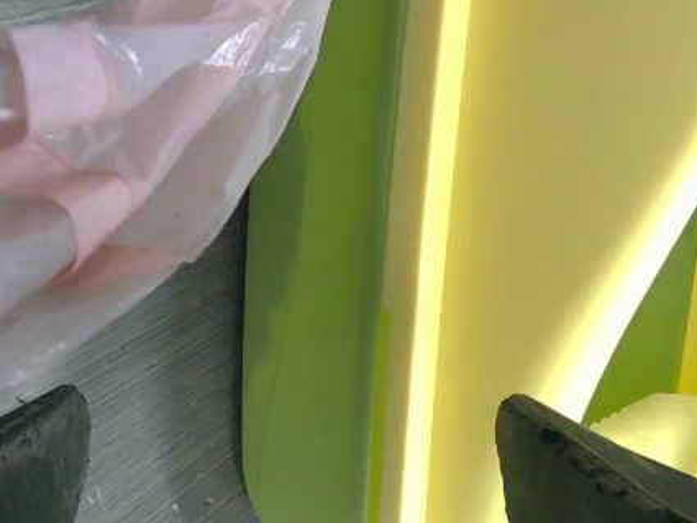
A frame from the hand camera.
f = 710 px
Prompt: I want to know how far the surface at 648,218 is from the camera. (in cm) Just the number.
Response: 16.2

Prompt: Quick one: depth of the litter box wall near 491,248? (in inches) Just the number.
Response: 6.8

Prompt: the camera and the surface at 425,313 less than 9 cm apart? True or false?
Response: false

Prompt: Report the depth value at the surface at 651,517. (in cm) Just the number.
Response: 8.4

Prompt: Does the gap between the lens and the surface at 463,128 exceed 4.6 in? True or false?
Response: true

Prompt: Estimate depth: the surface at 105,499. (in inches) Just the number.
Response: 8.3

